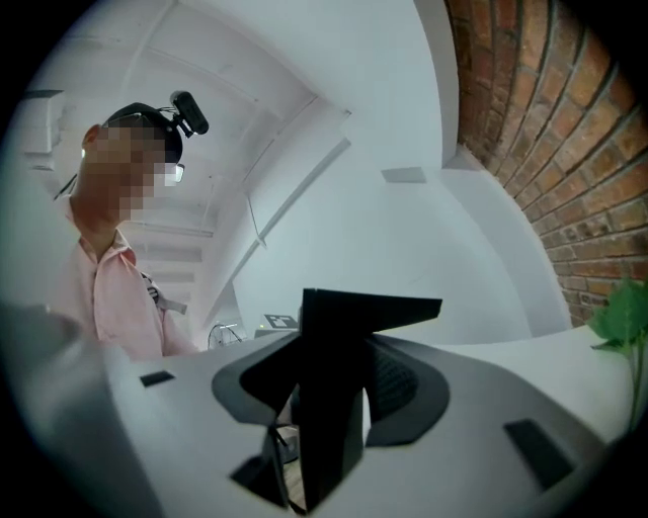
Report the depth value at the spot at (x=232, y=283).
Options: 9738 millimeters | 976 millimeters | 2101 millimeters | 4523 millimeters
2101 millimeters
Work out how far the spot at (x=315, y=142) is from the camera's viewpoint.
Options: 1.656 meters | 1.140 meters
1.140 meters
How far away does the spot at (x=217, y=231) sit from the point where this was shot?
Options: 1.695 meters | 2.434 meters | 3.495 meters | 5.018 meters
2.434 meters
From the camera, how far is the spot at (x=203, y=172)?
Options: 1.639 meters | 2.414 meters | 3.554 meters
1.639 meters
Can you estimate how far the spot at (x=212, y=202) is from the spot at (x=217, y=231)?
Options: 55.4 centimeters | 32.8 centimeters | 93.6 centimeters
55.4 centimeters
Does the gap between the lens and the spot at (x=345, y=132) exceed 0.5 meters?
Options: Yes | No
Yes
